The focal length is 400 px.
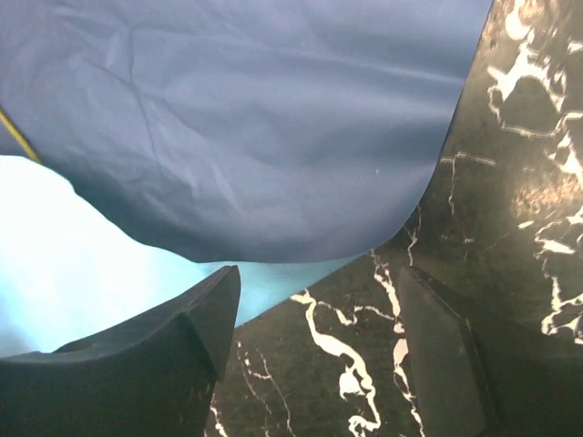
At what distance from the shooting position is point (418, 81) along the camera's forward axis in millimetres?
170

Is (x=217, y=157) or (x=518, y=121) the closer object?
(x=518, y=121)

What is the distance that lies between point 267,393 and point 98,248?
0.481 feet

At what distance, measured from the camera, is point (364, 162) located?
190mm

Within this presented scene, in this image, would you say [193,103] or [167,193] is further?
[167,193]

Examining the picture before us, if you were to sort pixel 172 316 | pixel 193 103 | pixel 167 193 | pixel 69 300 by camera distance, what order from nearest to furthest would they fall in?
pixel 172 316 < pixel 193 103 < pixel 167 193 < pixel 69 300

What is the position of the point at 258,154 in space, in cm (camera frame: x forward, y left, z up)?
(21.3, 1.7, 3.4)

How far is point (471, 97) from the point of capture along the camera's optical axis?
0.535 feet

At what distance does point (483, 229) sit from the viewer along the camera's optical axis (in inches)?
6.93

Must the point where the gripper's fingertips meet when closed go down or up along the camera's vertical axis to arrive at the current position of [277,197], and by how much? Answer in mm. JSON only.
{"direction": "up", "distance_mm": 31}

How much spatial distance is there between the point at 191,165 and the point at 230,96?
47mm

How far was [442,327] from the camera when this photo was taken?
3.69 inches

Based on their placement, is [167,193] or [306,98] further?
[167,193]

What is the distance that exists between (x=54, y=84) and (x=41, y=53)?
0.019 m

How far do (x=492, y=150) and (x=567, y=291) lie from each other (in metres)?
0.073

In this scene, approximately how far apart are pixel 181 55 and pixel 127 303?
164 millimetres

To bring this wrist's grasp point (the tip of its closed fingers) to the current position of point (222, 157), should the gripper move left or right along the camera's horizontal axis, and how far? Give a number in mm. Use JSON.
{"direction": "left", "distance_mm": 42}

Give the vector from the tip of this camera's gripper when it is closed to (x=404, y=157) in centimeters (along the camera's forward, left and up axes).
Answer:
(3.2, -4.9, 4.8)

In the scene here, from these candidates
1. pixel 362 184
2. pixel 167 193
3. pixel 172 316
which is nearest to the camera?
pixel 172 316

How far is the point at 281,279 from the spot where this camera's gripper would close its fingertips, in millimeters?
81

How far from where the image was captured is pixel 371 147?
0.612ft

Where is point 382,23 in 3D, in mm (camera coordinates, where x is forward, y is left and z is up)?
(170, -40, 85)

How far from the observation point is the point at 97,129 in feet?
0.833

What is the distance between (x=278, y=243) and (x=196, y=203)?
0.184 ft

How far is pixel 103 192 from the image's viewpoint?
0.268m

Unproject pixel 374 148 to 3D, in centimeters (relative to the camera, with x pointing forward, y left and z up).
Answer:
(18.6, -4.0, 3.3)

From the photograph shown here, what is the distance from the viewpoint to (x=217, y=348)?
0.393 feet
